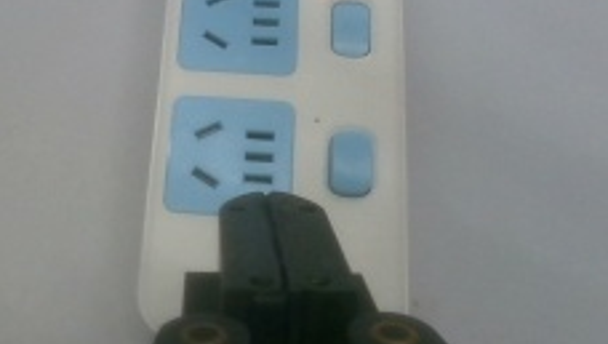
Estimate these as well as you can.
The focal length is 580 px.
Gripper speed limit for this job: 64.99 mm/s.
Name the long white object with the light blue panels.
A power strip
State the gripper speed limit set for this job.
The gripper speed limit is 64.99 mm/s.
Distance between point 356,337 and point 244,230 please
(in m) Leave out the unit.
0.031
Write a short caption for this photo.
A dark gripper hovers over a white object with blue sections on a plain greyish surface.
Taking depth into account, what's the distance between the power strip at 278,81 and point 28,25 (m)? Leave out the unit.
0.095
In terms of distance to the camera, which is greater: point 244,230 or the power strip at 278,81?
power strip at 278,81
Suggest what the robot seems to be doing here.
Possibly reaching for or pressing something
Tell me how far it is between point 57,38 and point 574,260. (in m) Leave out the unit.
0.185
